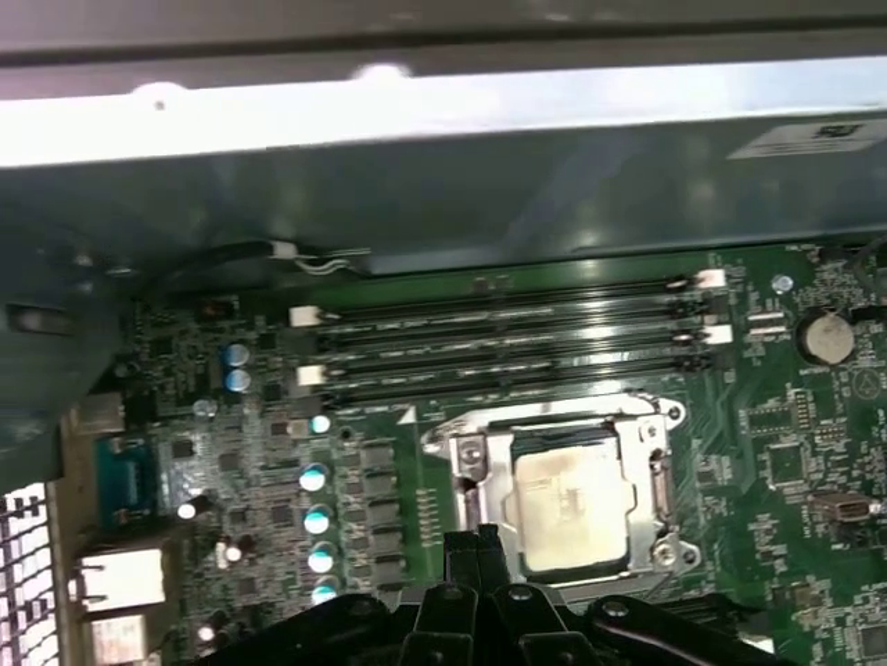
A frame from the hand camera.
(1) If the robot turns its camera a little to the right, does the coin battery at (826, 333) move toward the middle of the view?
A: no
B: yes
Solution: B
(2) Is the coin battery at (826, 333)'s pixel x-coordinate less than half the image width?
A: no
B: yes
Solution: A
